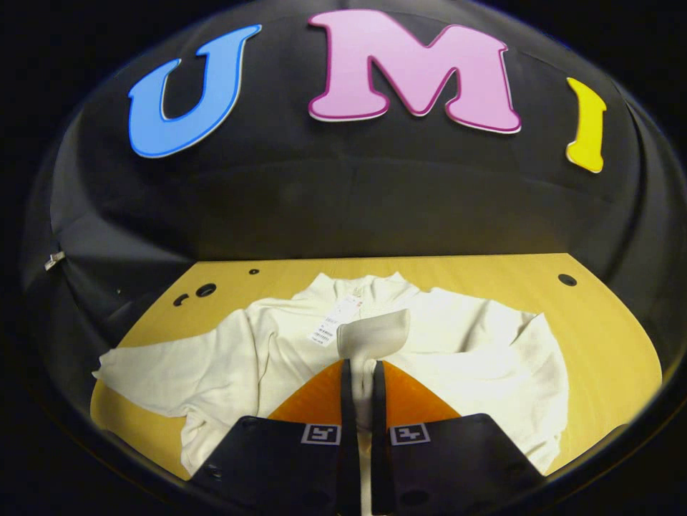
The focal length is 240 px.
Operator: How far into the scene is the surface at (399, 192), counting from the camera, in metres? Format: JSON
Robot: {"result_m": 0.389}
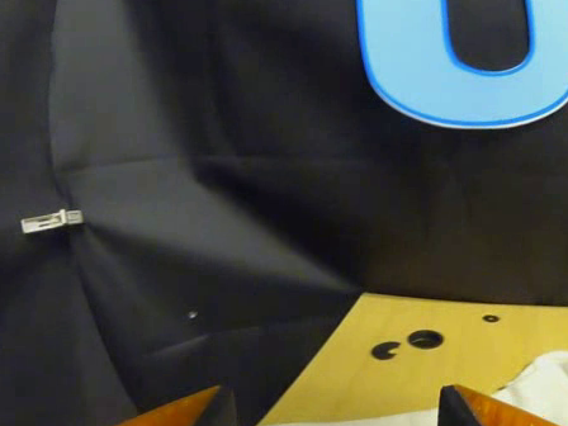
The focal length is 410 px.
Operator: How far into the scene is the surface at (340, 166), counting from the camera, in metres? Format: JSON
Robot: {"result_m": 0.603}
